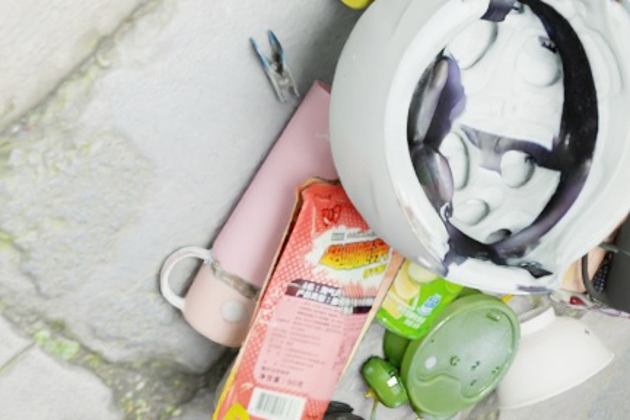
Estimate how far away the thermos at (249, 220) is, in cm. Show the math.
Opposite edges: (327, 86), (189, 324)
Actual size parallel to the image plane ≈ 19.8 cm
Size in pixels = √((327 - 189)² + (324 - 86)²) = 275 px
Focal length ≈ 1340 px
Depth = focal length · actual size / size in pixels = 1340 · 19.8 / 275 = 96.5 cm
